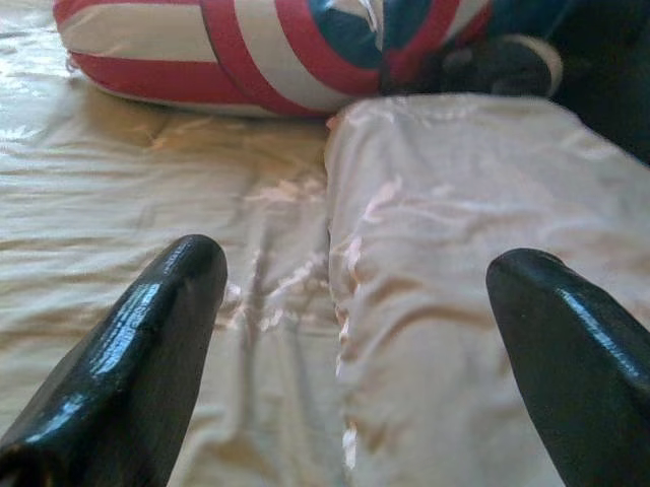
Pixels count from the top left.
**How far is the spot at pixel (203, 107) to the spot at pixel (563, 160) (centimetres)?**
~53.2 cm

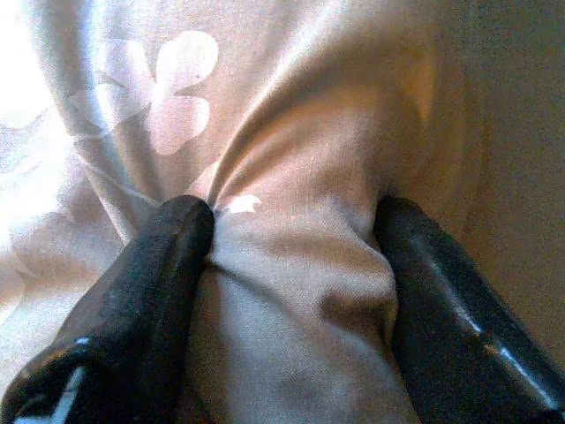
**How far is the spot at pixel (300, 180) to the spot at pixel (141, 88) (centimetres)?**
~4.8 cm

